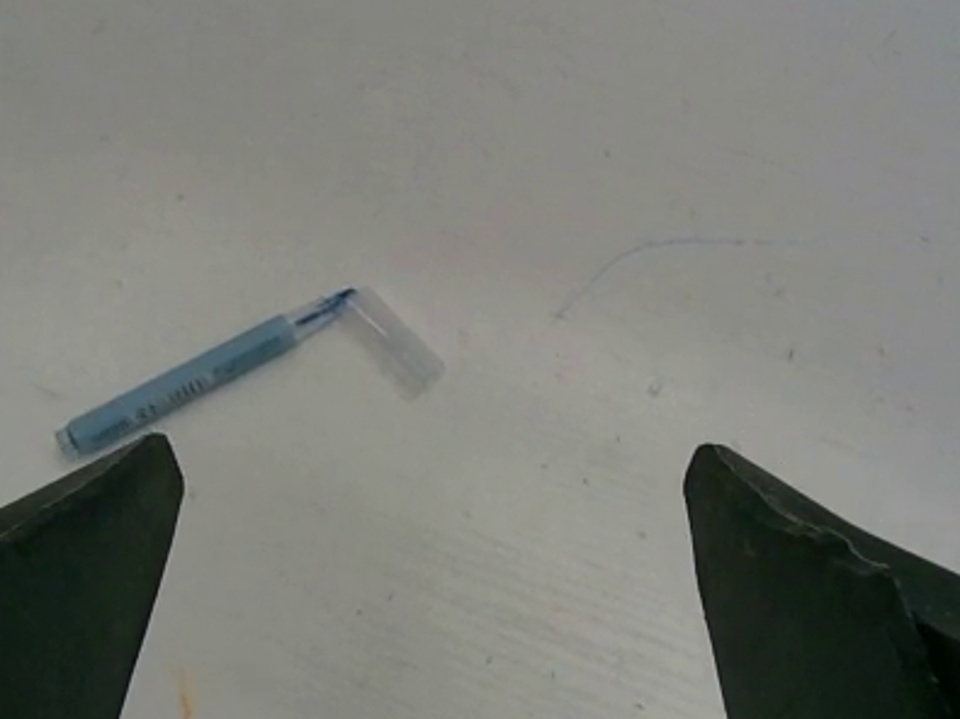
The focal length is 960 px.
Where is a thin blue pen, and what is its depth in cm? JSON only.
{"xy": [142, 406], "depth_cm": 30.5}
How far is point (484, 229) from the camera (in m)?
0.334
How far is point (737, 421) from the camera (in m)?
0.305
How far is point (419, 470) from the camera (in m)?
0.301
